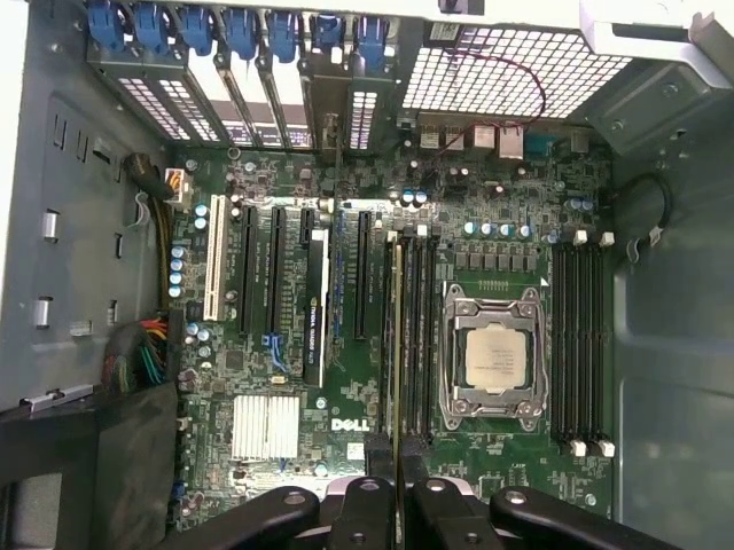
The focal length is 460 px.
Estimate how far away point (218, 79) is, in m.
0.233
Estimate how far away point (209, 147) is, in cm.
32.4
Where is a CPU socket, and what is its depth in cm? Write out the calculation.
Pixel: (493, 372)
Endpoints: (439, 355), (544, 357)
Span in the image = sqrt((544 - 439)^2 + (357 - 355)^2) = 105 px
Physical span ≈ 7.6 cm
Depth = focal length * physical span / span in the image = 460 * 7.6 / 105 = 33.3 cm
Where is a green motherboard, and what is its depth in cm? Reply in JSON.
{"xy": [493, 214], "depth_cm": 33.4}
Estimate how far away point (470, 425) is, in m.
0.322
